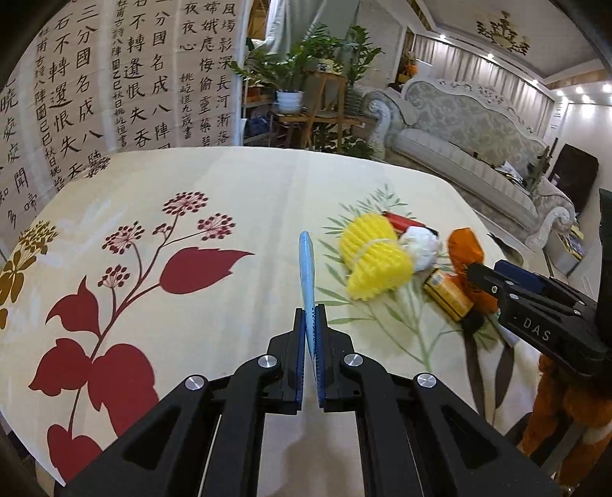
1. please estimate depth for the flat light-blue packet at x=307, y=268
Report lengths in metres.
Approximately 0.132 metres
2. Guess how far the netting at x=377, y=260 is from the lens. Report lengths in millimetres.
Approximately 165 millimetres
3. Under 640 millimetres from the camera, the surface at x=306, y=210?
Yep
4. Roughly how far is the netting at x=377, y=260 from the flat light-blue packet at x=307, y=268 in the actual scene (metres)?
Approximately 0.060 metres
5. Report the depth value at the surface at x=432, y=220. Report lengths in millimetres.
Approximately 294 millimetres
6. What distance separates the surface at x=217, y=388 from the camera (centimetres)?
Approximately 6.9 centimetres
